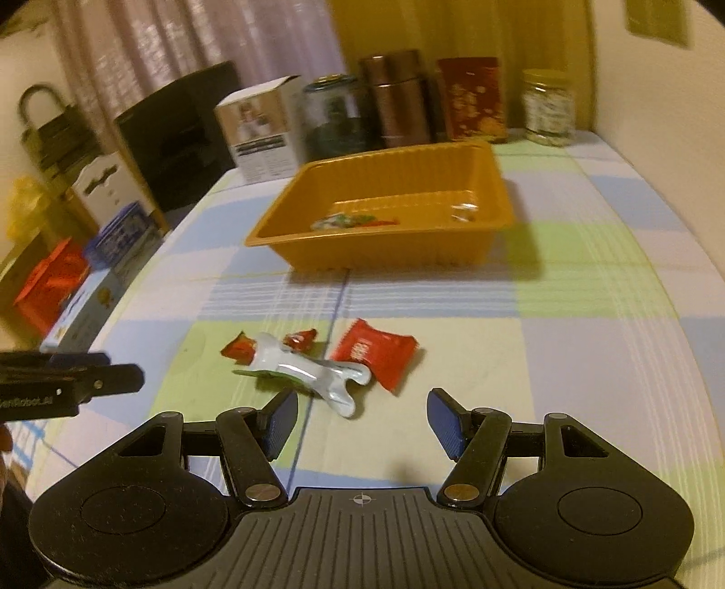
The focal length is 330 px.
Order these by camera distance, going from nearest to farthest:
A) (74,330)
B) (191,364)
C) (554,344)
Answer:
1. (554,344)
2. (191,364)
3. (74,330)

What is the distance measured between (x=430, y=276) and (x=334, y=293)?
0.330ft

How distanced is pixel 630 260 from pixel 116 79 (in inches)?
89.14

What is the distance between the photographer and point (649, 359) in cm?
20.8

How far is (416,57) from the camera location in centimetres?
44.7

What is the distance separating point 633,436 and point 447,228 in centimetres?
22.8

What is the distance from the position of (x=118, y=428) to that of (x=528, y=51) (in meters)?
0.864

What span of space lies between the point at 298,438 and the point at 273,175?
526 mm

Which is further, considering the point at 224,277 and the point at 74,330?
the point at 74,330

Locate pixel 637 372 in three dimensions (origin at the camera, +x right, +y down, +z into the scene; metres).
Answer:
(0.223, 0.048, 0.206)

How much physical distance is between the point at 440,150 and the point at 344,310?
0.258 metres

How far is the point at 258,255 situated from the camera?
43.6cm

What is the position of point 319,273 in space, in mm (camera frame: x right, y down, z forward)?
(-49, -45, 381)

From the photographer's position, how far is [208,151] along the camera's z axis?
2.526 ft

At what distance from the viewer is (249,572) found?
0.037 m

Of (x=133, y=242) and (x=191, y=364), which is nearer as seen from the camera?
(x=191, y=364)

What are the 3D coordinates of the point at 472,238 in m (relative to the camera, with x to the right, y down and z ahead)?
(0.099, -0.068, 0.291)

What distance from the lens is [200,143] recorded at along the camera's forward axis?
0.753m

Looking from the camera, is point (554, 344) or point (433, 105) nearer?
point (554, 344)

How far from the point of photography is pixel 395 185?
17.87 inches

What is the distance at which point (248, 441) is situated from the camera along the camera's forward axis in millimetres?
75

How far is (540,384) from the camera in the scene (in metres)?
0.228

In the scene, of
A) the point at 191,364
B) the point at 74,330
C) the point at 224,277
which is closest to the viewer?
the point at 191,364
